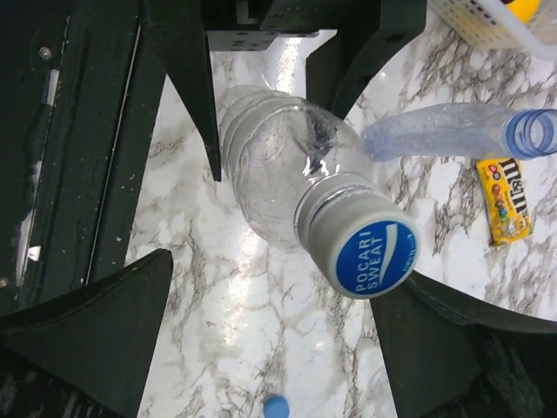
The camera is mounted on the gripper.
Question: From where the camera is, is the blue-topped cap at pixel (361, 252) the more distant one compared to the candy packet at pixel (506, 198)?
Answer: no

Question: From where the camera is, is the spot at (397, 340) the more distant one compared to the spot at (266, 83)?
Answer: no

Question: From where the camera is, is the spot at (67, 321) the more distant one compared to the spot at (316, 394)?
Answer: no

Question: From where the camera is, is the spot at (149, 59) the more distant one compared to the spot at (301, 282)?
Answer: no

